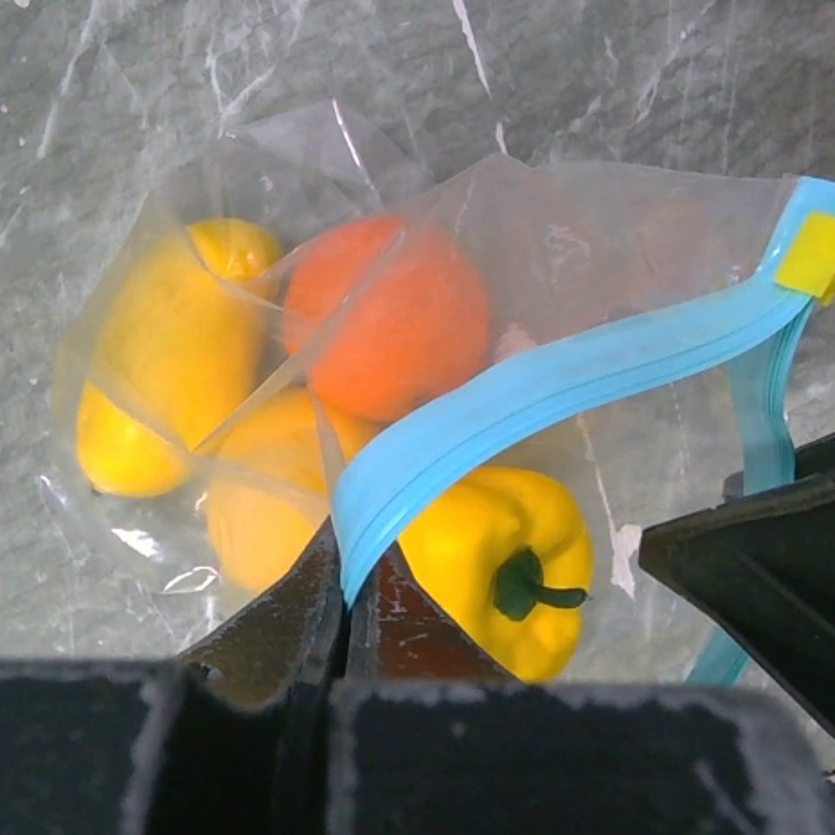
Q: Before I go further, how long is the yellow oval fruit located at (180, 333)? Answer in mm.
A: Maybe 119 mm.
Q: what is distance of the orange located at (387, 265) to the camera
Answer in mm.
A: The camera is 298 mm from the orange located at (387, 265).
